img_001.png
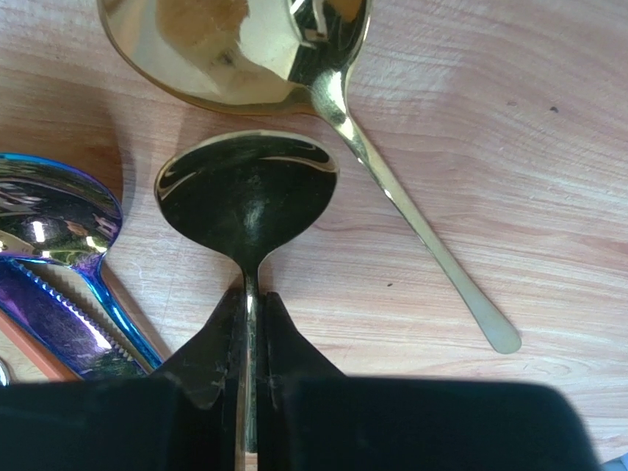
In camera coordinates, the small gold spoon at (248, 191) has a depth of 108 mm.
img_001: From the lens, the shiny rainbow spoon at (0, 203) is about 92 mm away.
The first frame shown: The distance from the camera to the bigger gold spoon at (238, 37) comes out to 85 mm.
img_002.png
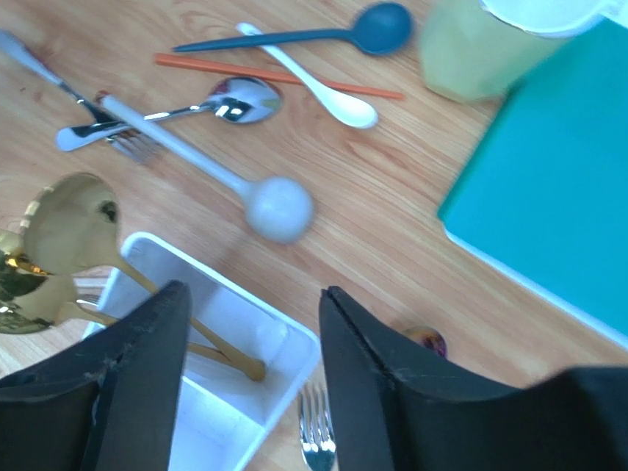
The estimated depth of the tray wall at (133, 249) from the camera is 200 mm.
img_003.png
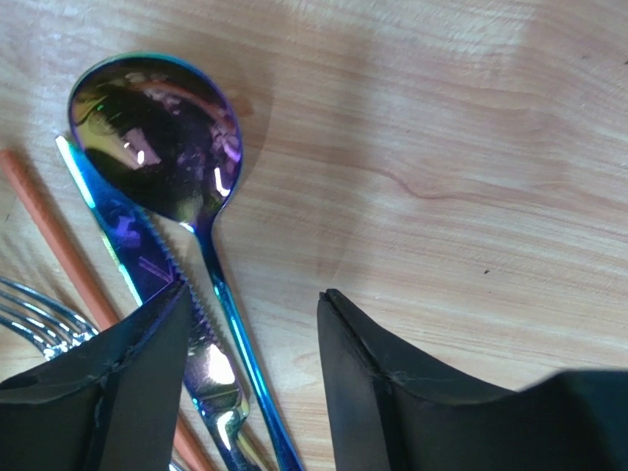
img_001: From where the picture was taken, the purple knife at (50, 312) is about 126 mm away.
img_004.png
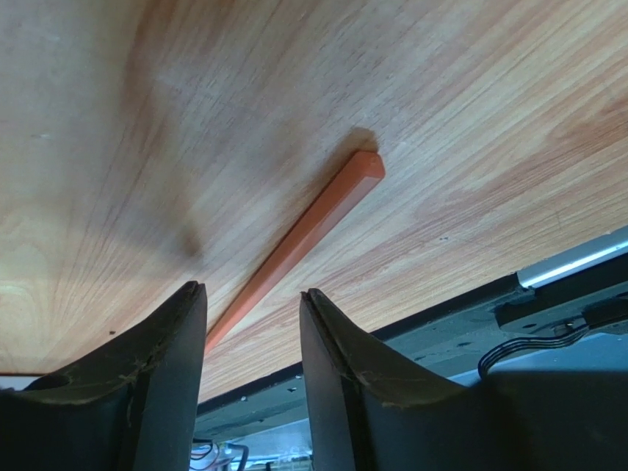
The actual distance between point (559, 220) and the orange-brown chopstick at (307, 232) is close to 84 mm.
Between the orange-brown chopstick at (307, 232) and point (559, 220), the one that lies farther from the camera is point (559, 220).
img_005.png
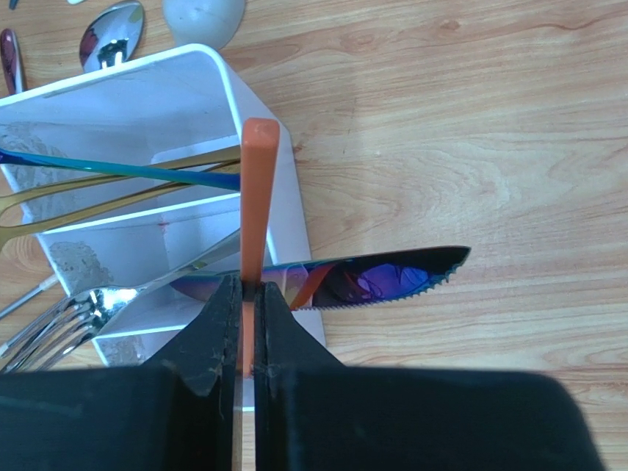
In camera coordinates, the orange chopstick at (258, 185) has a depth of 89 mm.
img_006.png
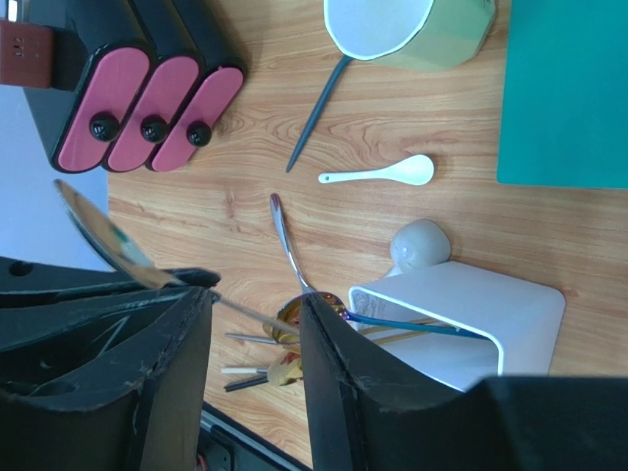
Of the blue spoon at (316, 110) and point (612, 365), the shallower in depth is point (612, 365).
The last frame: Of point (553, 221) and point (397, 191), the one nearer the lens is point (553, 221).
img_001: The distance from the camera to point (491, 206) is 142 mm.
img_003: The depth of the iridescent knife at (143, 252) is 139 mm.
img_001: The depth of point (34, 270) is 117 mm.
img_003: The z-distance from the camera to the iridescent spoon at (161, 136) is 112 mm.
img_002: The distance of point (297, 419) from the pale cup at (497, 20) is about 268 mm.
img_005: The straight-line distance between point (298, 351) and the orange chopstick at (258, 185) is 33 mm.
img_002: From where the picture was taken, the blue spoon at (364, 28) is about 357 mm away.
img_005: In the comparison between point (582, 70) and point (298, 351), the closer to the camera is point (298, 351).
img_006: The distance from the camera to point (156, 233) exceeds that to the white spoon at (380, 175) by 259 mm.
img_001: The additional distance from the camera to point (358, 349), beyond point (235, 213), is 79 mm.
